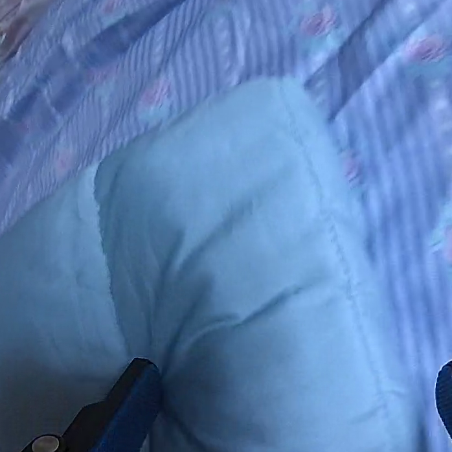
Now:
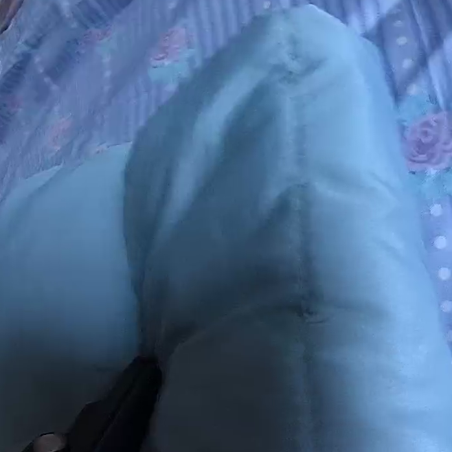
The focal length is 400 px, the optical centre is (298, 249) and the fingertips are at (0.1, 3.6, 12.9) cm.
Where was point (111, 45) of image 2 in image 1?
[109, 88]
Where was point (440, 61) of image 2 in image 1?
[345, 114]
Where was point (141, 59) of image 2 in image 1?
[132, 103]
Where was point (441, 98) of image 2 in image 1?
[344, 142]
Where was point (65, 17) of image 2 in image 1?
[70, 59]
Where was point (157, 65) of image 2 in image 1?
[145, 109]
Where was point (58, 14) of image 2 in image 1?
[64, 56]
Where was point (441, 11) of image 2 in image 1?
[352, 72]
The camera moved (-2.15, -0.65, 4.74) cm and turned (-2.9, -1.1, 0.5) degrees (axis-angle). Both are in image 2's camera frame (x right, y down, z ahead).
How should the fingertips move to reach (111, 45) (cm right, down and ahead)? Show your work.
In image 1: (109, 88)
Lens distortion: too large to triangulate
Depth ≈ 18.4 cm
Right of the camera ≈ -10.5 cm
Down from the camera ≈ -11.4 cm
Offset = (right, down, depth) - fingertips = (-10.5, -11.4, 18.4) - (0.1, 3.6, 12.9) = (-10.6, -15.0, 5.5) cm
If I closed now, would that point be between the fingertips? no
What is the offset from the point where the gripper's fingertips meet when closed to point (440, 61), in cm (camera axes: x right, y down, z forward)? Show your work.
In image 1: (345, 114)
Lens distortion: too large to triangulate
Depth ≈ 11.1 cm
Right of the camera ≈ 4.5 cm
Down from the camera ≈ -6.0 cm
Offset = (right, down, depth) - fingertips = (4.5, -6.0, 11.1) - (0.1, 3.6, 12.9) = (4.4, -9.6, -1.8) cm
If I closed now, would that point be between the fingertips? no
